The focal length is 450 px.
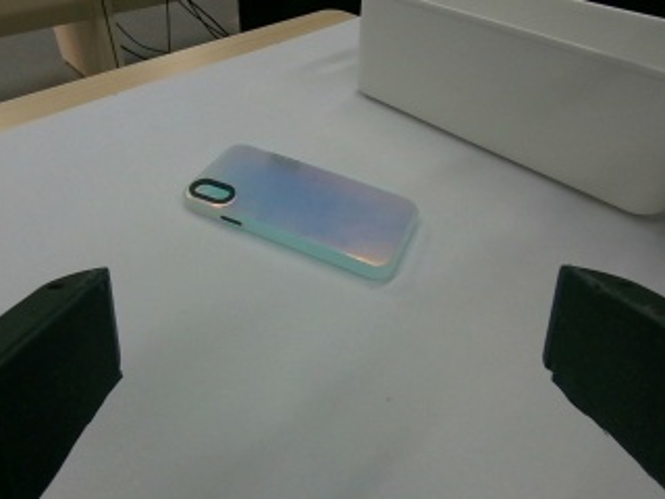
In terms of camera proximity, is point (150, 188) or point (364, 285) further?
point (150, 188)

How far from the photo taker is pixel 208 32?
2.05m

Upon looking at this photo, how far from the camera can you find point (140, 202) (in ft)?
0.97

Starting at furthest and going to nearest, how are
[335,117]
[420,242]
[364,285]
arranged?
[335,117] > [420,242] > [364,285]

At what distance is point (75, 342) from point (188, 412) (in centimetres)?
13.9

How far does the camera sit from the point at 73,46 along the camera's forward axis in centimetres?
175.5

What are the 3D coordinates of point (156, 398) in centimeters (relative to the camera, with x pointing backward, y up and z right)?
(-20.2, -6.9, -8.1)

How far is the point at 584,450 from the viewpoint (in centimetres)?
20.9

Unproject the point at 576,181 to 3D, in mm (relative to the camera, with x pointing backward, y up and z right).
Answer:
(-337, 48, 174)

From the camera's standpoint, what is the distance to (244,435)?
0.640 ft

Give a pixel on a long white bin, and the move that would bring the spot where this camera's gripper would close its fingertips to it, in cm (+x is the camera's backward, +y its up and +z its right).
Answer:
[528, 115], offset (-22.1, 10.4, 14.0)

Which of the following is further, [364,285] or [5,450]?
[364,285]

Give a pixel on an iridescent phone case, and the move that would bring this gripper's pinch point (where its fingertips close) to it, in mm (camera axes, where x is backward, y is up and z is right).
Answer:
(312,208), offset (-186, 34, -14)

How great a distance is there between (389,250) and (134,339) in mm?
156

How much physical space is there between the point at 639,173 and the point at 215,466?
31.0 centimetres

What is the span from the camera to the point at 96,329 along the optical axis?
81mm

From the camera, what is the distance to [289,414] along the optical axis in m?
0.20

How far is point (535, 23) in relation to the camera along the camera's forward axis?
1.252 feet

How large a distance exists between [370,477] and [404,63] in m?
0.32
